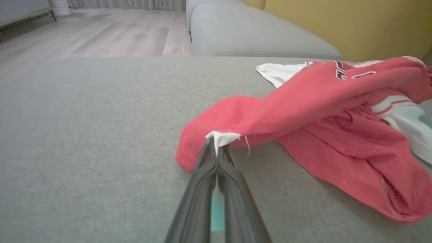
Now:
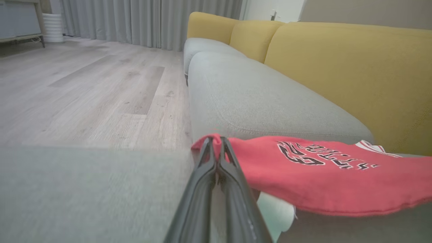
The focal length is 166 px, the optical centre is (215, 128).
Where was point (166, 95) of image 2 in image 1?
[173, 52]
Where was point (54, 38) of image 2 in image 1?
[62, 12]
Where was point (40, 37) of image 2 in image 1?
[50, 11]
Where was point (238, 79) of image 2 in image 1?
[230, 21]
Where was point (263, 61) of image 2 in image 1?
[263, 8]
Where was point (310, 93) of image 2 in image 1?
[294, 28]
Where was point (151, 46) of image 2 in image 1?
[153, 8]
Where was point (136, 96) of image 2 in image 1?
[147, 54]
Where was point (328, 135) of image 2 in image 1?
[297, 54]
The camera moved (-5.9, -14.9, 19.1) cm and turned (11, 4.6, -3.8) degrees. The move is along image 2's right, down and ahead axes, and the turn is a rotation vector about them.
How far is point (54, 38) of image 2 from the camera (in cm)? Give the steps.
In image 1: (62, 12)
Lens distortion: too large to triangulate
Depth ≈ 212.2 cm
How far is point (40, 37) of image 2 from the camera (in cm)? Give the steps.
In image 1: (50, 11)
Lens distortion: too large to triangulate
Depth ≈ 186.3 cm
